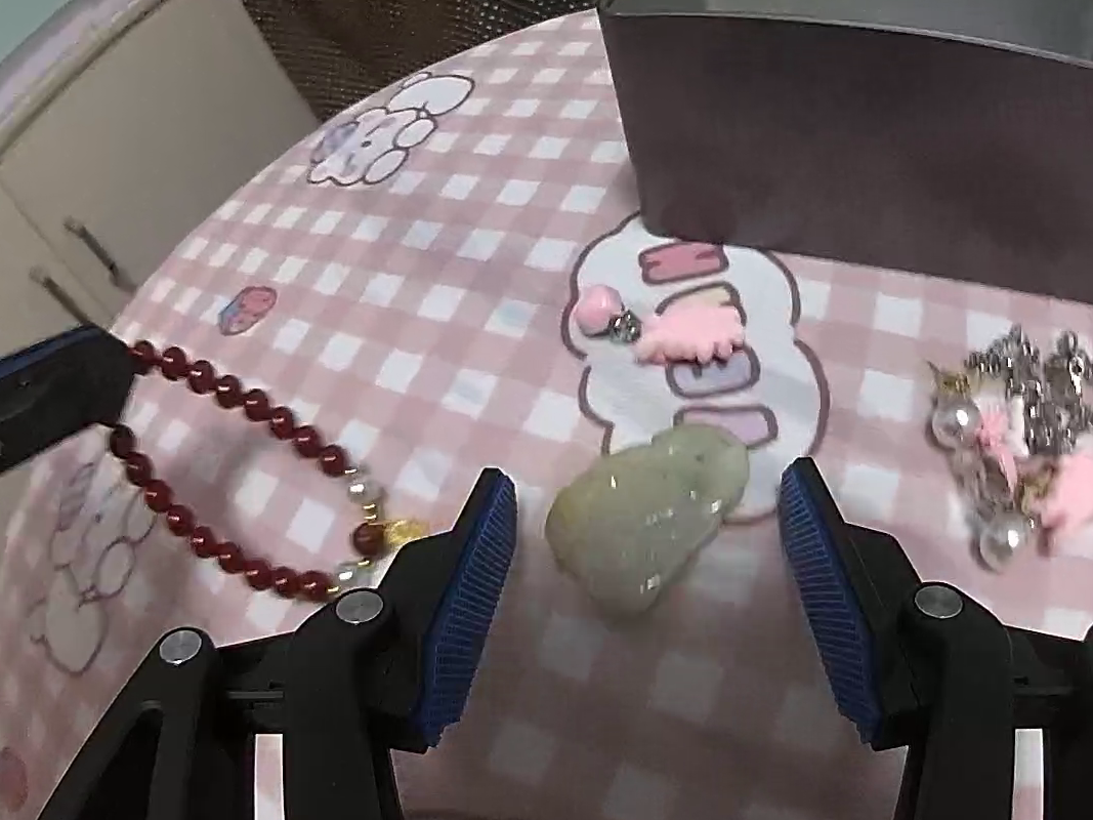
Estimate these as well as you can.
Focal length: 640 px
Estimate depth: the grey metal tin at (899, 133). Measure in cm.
Around 12.7 centimeters

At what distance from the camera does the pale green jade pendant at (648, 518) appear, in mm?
Around 123 millimeters

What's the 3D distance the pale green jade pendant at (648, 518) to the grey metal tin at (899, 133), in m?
Around 0.098 meters

